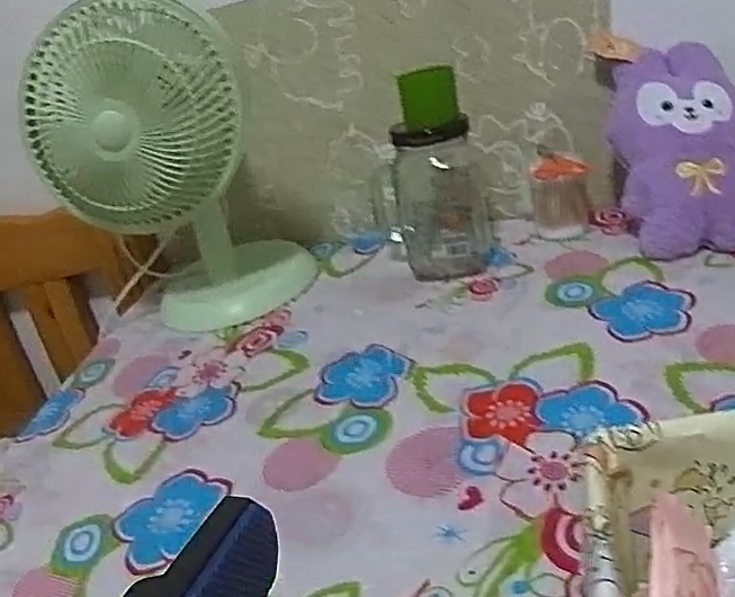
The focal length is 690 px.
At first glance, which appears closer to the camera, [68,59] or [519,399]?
[519,399]

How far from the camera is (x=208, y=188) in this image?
0.587m

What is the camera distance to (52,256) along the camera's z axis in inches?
33.15

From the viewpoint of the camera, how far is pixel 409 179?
1.992 ft

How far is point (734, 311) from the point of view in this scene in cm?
47.3

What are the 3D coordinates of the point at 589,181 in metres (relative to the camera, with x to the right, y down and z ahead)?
(0.234, -0.126, 0.708)

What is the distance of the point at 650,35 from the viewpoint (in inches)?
24.70

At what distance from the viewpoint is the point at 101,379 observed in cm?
62.0

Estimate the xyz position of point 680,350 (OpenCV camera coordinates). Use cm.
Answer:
(21.5, 3.7, 44.5)

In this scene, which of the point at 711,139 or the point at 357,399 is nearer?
the point at 357,399

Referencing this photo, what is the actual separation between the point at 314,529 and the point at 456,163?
34.5cm

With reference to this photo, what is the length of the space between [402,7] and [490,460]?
479 millimetres

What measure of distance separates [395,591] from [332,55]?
1.820 feet

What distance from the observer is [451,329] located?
552 millimetres

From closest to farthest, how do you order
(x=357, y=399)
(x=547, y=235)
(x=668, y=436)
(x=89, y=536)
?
1. (x=668, y=436)
2. (x=89, y=536)
3. (x=357, y=399)
4. (x=547, y=235)

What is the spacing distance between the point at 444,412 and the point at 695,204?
0.967 ft

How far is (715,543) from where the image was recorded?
0.823 feet

